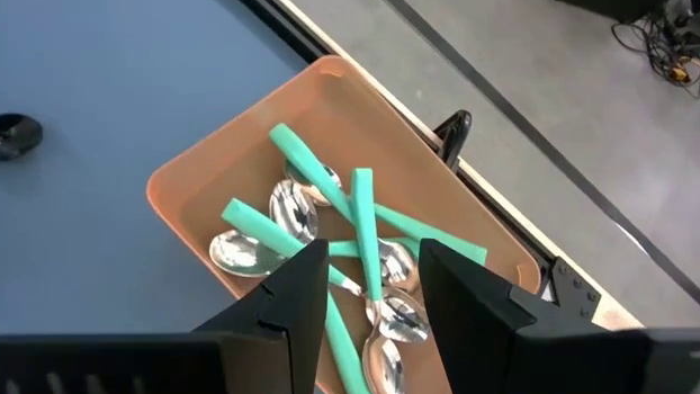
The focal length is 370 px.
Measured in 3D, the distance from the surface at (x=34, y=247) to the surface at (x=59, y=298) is 42 mm.
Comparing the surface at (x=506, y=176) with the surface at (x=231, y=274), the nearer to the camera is the surface at (x=231, y=274).
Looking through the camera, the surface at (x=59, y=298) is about 254 mm away.
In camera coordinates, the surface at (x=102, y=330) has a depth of 256 mm.
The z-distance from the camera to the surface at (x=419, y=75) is 1526 mm.
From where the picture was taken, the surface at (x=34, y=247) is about 258 mm away.
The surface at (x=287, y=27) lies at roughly 357 mm from the camera.
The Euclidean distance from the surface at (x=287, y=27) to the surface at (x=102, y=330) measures 303 mm.
